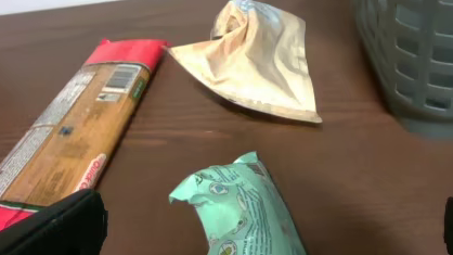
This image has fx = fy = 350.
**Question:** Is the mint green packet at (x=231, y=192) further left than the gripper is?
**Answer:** yes

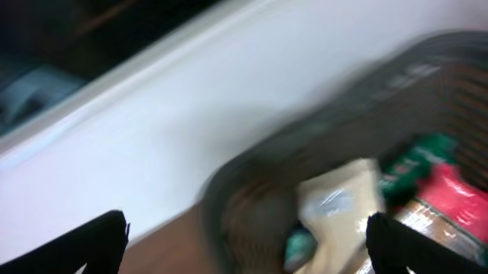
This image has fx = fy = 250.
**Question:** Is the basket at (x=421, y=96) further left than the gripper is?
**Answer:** no

